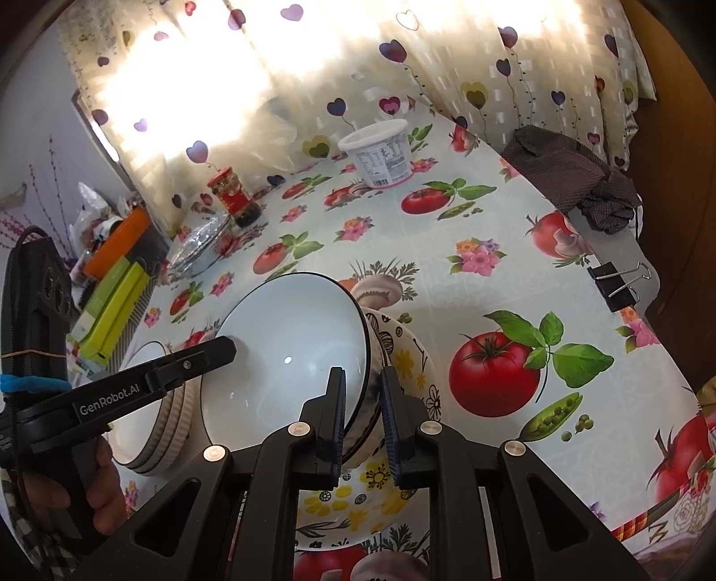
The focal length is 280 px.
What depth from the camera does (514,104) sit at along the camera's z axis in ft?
1.485

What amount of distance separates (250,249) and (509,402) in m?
0.463

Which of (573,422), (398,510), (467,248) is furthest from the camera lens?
(467,248)

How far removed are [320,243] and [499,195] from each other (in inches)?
9.88

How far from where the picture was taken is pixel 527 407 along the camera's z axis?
0.151 metres

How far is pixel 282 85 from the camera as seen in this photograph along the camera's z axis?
0.465 m

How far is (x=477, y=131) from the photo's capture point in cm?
53.8

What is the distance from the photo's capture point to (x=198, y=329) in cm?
38.3

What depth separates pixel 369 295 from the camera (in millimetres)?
278

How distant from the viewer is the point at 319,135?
0.572m

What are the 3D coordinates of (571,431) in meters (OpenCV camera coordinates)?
(0.140, 0.083, 0.125)

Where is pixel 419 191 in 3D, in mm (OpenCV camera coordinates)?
(90, -164, 368)

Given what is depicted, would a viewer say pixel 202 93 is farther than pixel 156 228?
No

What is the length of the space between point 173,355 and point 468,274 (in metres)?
0.244

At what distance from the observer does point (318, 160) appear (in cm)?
62.9

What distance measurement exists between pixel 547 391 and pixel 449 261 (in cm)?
15.7

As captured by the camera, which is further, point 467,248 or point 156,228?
point 156,228

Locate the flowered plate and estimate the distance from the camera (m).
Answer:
(405,358), 0.174 m
